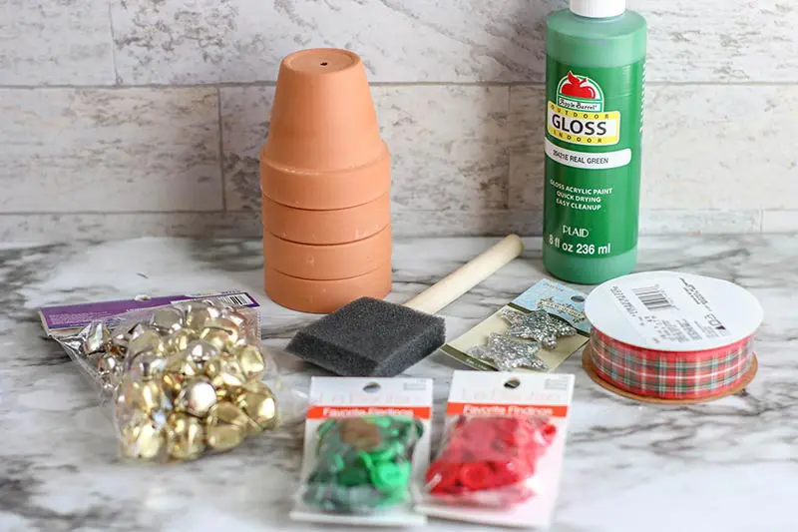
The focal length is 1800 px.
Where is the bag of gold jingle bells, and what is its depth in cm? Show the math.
Position in the image: (180, 377)
Endpoints: (56, 339), (275, 397)
Apparent size = sqrt((275 - 56)^2 + (397 - 339)^2) = 227 px
Physical size: about 10.4 cm
Depth = focal length * physical size / apparent size = 1800 * 10.4 / 227 = 82.5 cm
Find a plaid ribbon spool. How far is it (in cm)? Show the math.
Position in the image: (670, 367)
Endpoints: (593, 363), (746, 371)
Apparent size = sqrt((746 - 593)^2 + (371 - 363)^2) = 153 px
Physical size: about 7.3 cm
Depth = focal length * physical size / apparent size = 1800 * 7.3 / 153 = 85.9 cm
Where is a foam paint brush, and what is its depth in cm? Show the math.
Position in the image: (394, 324)
Endpoints: (312, 362), (522, 249)
Apparent size = sqrt((522 - 312)^2 + (362 - 249)^2) = 238 px
Physical size: about 11.7 cm
Depth = focal length * physical size / apparent size = 1800 * 11.7 / 238 = 88.5 cm
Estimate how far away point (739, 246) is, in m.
1.013
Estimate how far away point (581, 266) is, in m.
0.961
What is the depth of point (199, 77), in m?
0.985
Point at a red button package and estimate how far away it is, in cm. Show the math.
Position in the image: (500, 449)
Endpoints: (466, 521), (536, 373)
Apparent size = sqrt((536 - 466)^2 + (521 - 373)^2) = 164 px
Physical size: about 7.2 cm
Depth = focal length * physical size / apparent size = 1800 * 7.2 / 164 = 79.0 cm
